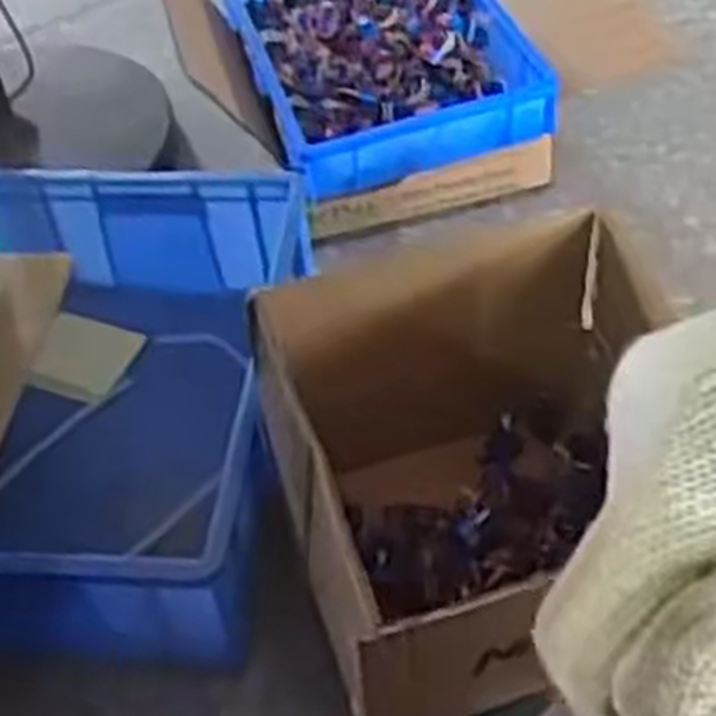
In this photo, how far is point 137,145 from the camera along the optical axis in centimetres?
159.8

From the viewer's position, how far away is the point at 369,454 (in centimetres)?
116.0

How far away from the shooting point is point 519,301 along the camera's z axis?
1.082 metres

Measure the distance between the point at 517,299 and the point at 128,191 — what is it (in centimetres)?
44.2

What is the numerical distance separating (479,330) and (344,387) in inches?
5.13

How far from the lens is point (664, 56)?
152.5cm

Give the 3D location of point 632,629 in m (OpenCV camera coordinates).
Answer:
(0.049, 0.048, 0.220)

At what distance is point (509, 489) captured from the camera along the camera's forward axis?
3.669 ft

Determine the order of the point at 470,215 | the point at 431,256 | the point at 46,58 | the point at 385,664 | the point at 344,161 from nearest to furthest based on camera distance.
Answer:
the point at 385,664 → the point at 431,256 → the point at 344,161 → the point at 470,215 → the point at 46,58

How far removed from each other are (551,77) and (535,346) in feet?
0.980

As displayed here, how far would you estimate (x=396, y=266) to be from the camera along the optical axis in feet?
3.215

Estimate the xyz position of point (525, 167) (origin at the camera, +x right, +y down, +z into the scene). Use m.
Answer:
(0.189, -0.214, 1.369)

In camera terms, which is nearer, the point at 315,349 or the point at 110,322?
the point at 315,349

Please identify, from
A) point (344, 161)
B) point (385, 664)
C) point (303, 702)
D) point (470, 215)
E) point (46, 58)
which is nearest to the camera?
point (385, 664)

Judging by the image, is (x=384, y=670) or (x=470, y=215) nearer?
(x=384, y=670)

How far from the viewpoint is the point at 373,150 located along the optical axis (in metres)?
1.243

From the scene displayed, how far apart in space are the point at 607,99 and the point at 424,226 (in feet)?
0.960

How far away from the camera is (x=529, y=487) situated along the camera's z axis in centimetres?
112.0

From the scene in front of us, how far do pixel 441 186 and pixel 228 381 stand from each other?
32.6 cm

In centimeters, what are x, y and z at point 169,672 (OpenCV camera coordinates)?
(-15.6, 26.1, 107.5)

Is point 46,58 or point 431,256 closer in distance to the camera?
point 431,256

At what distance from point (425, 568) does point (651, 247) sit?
50.8 cm

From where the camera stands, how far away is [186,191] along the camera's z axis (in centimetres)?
126.8
